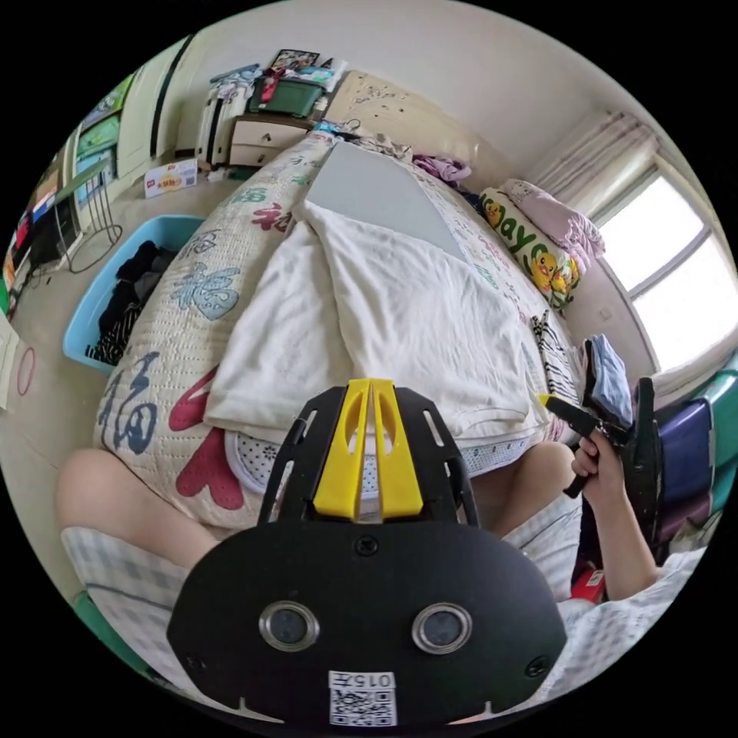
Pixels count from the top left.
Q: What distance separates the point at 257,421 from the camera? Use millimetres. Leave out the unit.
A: 171
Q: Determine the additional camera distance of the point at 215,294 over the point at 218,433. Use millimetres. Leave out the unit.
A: 58
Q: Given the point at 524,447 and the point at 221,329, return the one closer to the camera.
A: point at 221,329
